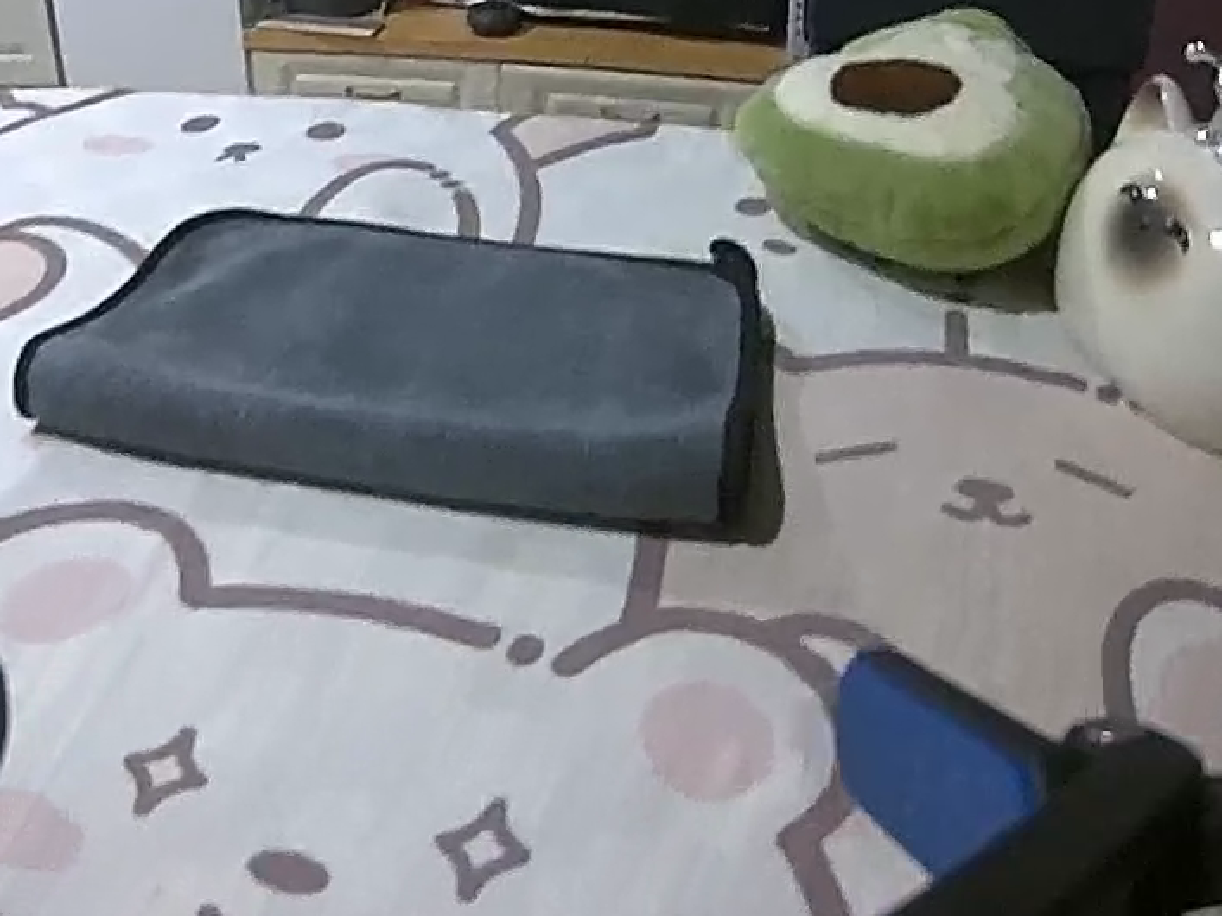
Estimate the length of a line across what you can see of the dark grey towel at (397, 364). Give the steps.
Actual span ≈ 30.3 cm
Opposite edges: (36, 339), (765, 391)
Apparent span = √((765 − 36)² + (391 − 339)²) = 731 px
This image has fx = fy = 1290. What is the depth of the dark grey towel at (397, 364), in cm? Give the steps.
Depth = focal length × actual span ÷ apparent span = 1290 × 30.3 ÷ 731 = 53.5 cm
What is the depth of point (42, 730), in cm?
39.7
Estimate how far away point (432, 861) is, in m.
0.352
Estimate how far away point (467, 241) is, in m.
0.633
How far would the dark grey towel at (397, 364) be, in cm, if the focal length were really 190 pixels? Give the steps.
Depth = focal length × actual span ÷ apparent span = 190 × 30.3 ÷ 731 = 7.9 cm
